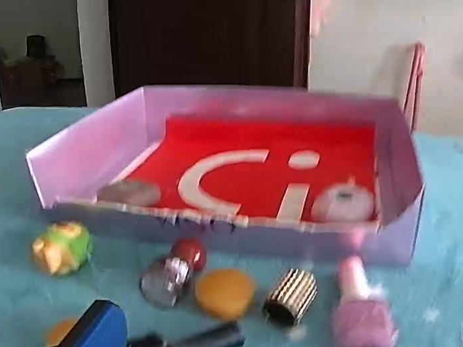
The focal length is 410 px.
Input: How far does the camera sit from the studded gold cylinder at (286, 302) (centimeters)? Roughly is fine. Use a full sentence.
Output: From the viewpoint of this photo, the studded gold cylinder at (286, 302) is 22 cm away.
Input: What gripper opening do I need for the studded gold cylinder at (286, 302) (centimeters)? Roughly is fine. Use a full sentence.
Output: The width of the studded gold cylinder at (286, 302) is 2 cm.
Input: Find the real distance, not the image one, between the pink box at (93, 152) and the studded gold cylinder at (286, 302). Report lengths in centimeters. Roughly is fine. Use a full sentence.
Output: Measured in 3D, the distance from the pink box at (93, 152) to the studded gold cylinder at (286, 302) is 28 cm.
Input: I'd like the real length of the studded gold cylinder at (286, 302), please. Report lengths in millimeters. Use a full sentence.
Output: Taking its longest dimension, the studded gold cylinder at (286, 302) measures about 37 mm.
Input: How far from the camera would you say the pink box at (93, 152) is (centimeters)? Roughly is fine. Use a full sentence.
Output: Along the camera's viewing axis, the pink box at (93, 152) is 38 cm out.
